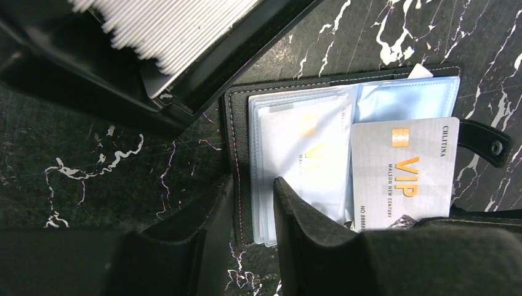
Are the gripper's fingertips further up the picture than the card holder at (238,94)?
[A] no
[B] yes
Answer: A
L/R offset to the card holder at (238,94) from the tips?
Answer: Left by 7 millimeters
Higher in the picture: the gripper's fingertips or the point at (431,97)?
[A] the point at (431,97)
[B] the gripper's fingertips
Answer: A
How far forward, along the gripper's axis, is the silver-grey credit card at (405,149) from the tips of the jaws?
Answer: 13 millimeters
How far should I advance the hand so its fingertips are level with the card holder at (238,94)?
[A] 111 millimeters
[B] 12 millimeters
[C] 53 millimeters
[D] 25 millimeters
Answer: D
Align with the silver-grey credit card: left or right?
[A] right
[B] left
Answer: A
